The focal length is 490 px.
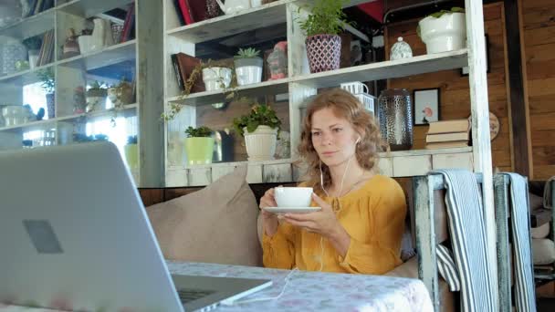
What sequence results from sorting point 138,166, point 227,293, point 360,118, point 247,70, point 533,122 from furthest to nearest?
point 533,122, point 138,166, point 247,70, point 360,118, point 227,293

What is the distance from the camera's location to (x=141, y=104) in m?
2.75

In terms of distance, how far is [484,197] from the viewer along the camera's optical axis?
164 centimetres

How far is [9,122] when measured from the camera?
350cm

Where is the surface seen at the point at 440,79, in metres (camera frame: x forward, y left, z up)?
(4.57, -1.51, 0.70)

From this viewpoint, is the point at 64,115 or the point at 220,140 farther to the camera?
the point at 220,140

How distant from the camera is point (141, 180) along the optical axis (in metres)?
2.80

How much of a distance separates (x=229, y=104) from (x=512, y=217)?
3385 millimetres

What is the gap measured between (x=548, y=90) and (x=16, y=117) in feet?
13.8

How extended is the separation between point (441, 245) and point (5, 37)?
12.1 ft

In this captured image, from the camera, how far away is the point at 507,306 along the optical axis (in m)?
1.61

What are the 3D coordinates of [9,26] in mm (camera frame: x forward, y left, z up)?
(3578, 1938, 934)

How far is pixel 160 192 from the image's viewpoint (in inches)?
85.7

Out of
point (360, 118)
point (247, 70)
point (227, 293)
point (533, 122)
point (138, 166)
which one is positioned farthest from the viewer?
point (533, 122)

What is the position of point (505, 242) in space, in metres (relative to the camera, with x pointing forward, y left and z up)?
(1.64, -0.76, -0.29)

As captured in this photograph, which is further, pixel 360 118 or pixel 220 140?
pixel 220 140

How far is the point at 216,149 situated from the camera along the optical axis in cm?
440

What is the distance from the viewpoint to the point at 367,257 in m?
1.35

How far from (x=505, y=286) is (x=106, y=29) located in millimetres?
2561

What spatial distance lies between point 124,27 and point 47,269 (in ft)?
8.38

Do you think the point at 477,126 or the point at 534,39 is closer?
the point at 477,126

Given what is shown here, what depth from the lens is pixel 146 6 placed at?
9.42ft

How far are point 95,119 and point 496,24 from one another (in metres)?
3.48
